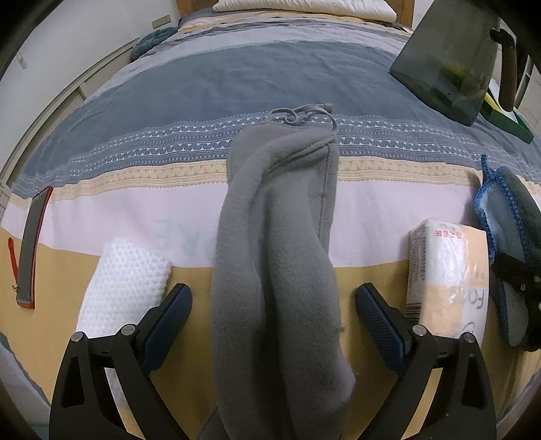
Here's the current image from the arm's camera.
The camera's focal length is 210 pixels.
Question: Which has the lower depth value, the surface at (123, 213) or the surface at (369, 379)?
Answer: the surface at (369, 379)

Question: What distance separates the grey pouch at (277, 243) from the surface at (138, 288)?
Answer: 7.4 centimetres

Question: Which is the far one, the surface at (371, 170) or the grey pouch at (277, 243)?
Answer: the surface at (371, 170)

